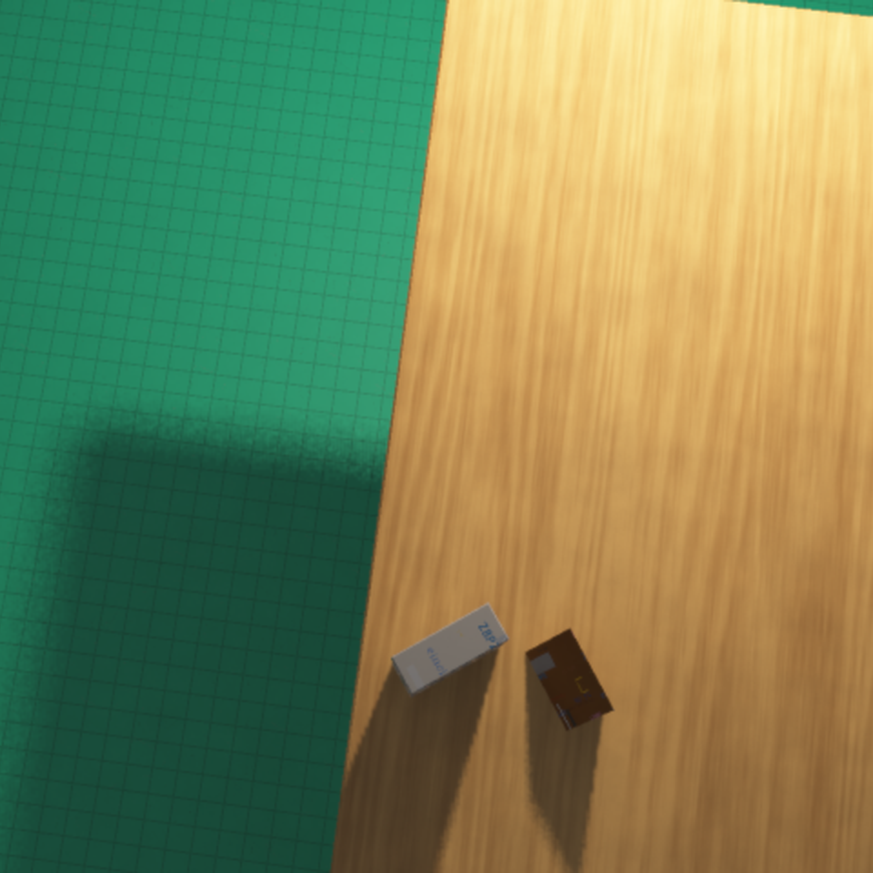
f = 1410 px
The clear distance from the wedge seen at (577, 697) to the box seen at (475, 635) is 19 millimeters.
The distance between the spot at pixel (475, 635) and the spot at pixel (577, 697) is 111 millimeters.
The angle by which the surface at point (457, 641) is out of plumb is 90 degrees.
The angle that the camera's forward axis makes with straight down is 12 degrees.
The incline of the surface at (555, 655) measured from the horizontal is 60 degrees.
